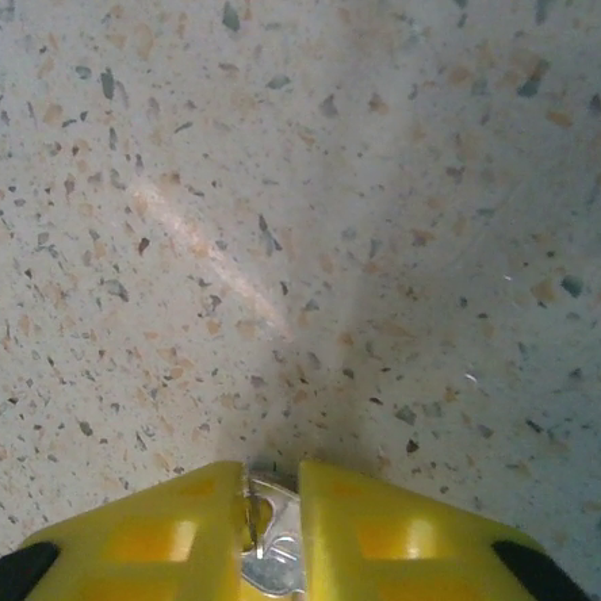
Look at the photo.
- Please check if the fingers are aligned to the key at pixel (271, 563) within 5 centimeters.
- Yep.
